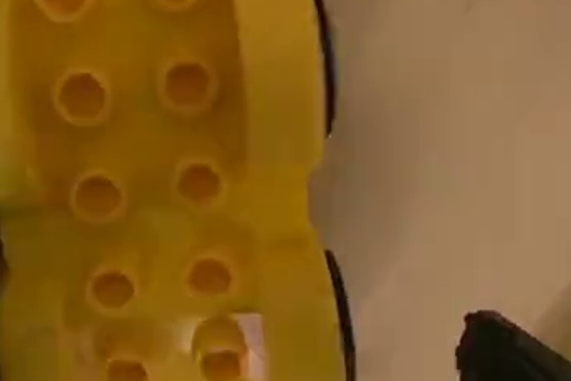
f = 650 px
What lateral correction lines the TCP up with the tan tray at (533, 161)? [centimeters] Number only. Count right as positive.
+6.3

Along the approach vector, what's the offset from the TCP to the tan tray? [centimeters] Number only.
4.5

